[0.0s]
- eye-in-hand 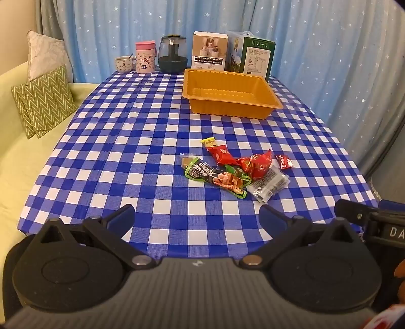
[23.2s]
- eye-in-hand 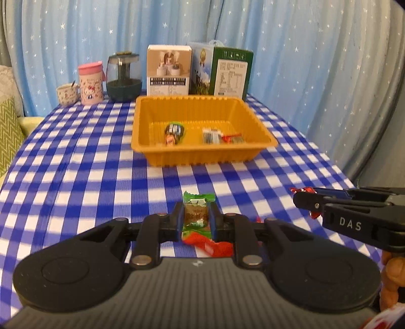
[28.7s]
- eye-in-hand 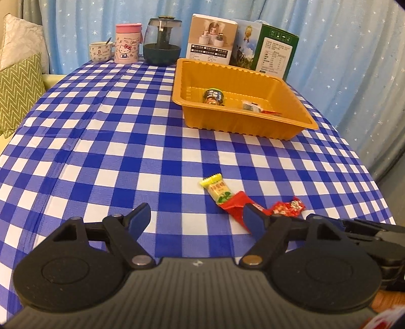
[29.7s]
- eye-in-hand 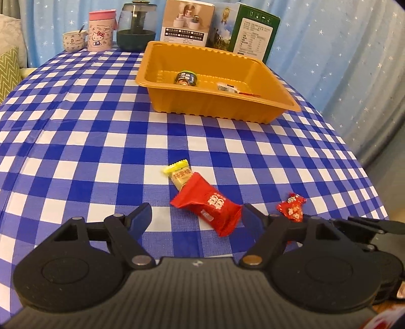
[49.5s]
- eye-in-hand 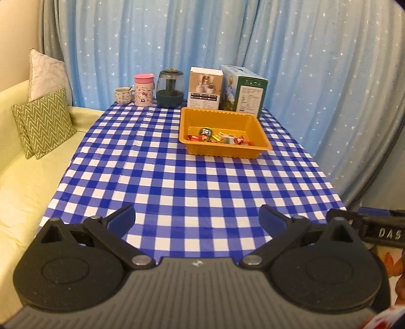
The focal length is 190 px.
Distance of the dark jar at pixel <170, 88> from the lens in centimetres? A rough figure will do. 78 cm from the camera.
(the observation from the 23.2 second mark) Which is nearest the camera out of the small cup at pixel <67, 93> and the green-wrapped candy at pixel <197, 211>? The green-wrapped candy is closest.
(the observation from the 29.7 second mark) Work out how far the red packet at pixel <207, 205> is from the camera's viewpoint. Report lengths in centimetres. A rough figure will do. 17 cm or so.
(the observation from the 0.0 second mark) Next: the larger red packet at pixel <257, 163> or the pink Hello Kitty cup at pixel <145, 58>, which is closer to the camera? That's the larger red packet.
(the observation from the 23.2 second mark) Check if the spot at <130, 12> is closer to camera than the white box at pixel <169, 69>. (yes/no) no
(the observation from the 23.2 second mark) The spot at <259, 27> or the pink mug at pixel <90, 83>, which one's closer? I'd say the pink mug at pixel <90, 83>.
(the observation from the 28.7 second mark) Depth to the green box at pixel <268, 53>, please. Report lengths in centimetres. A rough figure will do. Its depth is about 43 cm.
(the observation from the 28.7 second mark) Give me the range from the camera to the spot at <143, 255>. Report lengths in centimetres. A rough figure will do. It's roughly 6 cm from the lens.
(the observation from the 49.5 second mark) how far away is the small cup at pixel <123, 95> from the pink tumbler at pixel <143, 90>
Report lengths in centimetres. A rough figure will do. That's roughly 10 cm.
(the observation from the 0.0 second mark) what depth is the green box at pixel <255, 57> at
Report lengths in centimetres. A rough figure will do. Maybe 59 cm.
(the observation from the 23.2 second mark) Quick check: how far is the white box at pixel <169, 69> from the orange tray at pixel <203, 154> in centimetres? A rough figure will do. Estimated: 33 cm.
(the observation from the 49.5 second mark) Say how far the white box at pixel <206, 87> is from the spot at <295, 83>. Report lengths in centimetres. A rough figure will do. I get 56 cm.
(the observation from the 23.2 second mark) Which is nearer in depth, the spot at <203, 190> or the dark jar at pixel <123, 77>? Looks like the spot at <203, 190>.
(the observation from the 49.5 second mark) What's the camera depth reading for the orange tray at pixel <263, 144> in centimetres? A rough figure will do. The orange tray at pixel <263, 144> sits about 56 cm away.
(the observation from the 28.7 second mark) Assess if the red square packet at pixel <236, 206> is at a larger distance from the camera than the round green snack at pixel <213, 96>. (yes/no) no
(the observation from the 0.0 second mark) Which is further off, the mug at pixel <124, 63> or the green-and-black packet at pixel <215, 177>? That would be the mug.
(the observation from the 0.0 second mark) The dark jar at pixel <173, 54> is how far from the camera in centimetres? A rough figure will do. 71 cm from the camera.
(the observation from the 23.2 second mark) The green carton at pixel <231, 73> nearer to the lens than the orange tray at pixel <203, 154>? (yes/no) no
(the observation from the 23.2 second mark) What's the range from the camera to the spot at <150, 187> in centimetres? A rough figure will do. 31 cm or so.
